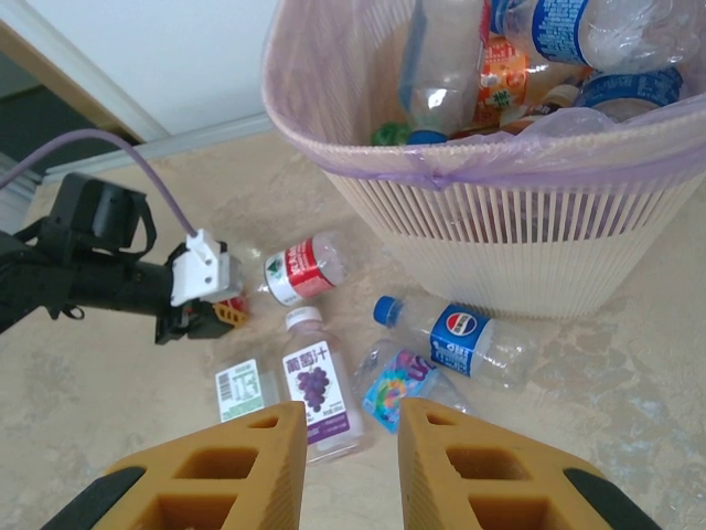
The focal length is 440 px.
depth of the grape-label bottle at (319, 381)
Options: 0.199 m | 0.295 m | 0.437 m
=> 0.437 m
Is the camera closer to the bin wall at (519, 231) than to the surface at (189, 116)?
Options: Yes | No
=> Yes
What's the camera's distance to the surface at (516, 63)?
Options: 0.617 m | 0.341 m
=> 0.341 m
